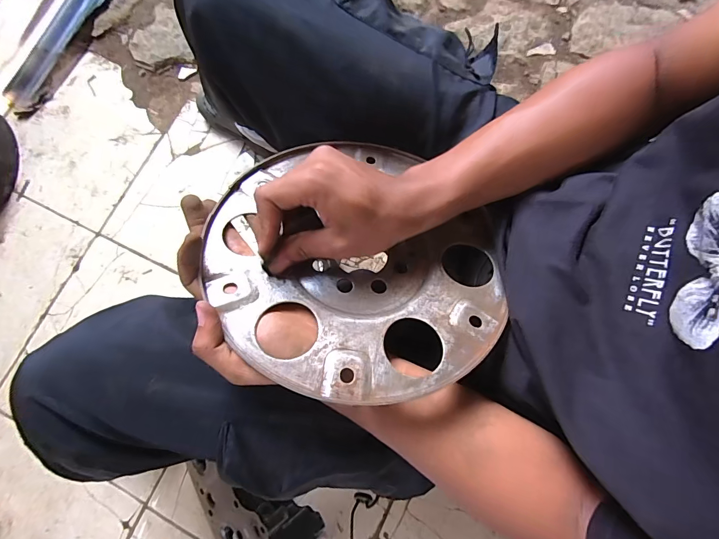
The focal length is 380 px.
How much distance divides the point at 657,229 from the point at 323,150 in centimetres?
25.0

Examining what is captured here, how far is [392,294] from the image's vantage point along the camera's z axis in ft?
1.068

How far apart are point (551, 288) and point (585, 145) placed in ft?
0.439

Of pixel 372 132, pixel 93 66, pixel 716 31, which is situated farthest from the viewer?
pixel 93 66

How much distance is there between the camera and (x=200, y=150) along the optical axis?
0.880 metres

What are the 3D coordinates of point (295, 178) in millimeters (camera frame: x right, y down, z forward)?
(-46, -66, 275)

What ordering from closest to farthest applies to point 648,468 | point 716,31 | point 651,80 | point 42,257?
point 648,468, point 716,31, point 651,80, point 42,257

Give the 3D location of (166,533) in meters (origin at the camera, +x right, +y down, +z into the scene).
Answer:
(-0.355, 0.488, 0.700)

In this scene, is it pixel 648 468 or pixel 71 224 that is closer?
pixel 648 468

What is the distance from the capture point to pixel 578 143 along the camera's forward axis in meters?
0.324

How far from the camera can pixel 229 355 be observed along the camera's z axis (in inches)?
10.71

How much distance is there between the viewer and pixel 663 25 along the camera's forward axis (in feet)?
2.940

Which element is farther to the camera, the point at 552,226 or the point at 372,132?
the point at 372,132

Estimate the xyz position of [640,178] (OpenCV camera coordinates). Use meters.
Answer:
(0.214, -0.070, 0.290)

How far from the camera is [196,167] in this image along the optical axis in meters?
0.872

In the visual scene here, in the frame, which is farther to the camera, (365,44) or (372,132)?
(372,132)

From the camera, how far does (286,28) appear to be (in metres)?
0.351

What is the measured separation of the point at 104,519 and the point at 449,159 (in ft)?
2.955

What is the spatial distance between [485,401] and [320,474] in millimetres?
154

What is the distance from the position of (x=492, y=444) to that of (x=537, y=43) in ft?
3.141

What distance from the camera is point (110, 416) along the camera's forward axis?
0.967 ft

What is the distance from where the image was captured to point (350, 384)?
10.74 inches

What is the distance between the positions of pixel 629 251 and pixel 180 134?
925 mm
